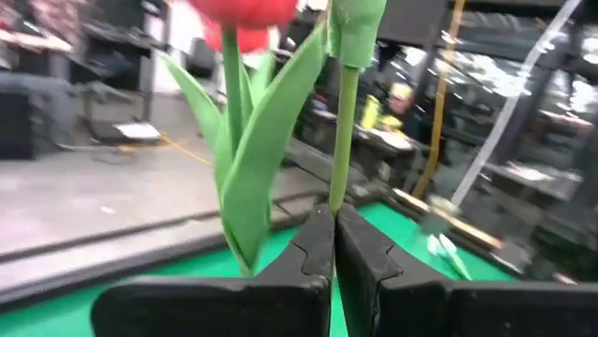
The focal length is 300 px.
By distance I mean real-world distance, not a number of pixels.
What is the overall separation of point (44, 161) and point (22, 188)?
41.6 cm

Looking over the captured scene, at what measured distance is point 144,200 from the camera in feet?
6.683

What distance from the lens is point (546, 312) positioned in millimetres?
35

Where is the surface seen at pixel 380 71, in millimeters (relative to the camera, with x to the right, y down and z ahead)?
(925, -1172, 3552)

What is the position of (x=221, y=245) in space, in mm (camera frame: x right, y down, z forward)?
(-122, 112, 459)

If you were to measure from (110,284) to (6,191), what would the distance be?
207.1 centimetres

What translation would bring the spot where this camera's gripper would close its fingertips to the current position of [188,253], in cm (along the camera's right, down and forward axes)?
(-16.8, 9.4, 31.1)

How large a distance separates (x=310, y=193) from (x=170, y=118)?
220.0 centimetres

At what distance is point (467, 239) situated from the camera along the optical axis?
0.700m

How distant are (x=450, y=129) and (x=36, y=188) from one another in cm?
356.4

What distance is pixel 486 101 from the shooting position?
3012 mm

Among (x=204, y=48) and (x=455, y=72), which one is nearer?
(x=455, y=72)

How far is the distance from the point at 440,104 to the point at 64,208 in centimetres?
325.4

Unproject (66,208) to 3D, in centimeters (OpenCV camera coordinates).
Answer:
(-137.7, 21.5, 175.6)

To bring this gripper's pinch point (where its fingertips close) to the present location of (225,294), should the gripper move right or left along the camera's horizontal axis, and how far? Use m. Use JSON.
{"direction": "left", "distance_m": 0.019}

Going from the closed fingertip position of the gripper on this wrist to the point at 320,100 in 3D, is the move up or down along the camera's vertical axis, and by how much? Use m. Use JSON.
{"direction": "up", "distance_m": 0.631}

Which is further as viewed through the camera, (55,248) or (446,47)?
(446,47)

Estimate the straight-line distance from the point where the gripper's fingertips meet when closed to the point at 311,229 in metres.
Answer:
0.025

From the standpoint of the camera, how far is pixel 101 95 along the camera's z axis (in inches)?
136.42

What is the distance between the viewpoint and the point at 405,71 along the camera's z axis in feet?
11.070

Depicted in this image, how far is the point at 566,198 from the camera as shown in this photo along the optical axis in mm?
571

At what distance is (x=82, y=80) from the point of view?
275.6cm

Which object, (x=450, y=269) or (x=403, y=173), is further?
(x=403, y=173)

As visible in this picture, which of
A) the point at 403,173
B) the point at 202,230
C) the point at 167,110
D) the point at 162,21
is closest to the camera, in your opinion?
the point at 202,230

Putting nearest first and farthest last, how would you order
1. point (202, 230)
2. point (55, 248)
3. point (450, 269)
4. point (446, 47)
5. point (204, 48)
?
point (450, 269) < point (55, 248) < point (202, 230) < point (446, 47) < point (204, 48)

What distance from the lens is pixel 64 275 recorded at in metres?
0.329

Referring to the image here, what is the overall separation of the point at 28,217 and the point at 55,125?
1099 millimetres
